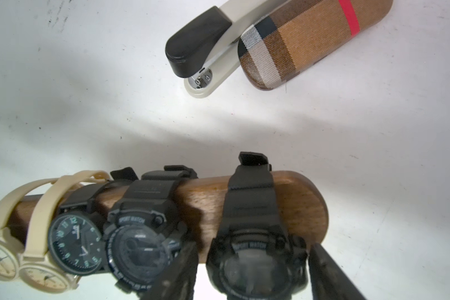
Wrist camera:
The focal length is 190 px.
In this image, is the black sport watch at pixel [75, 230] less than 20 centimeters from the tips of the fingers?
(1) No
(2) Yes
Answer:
2
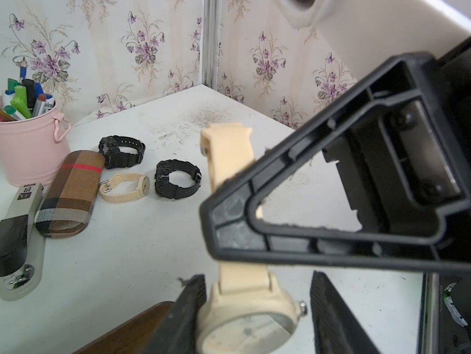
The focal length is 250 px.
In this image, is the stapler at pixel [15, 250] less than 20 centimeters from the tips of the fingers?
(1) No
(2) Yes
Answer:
1
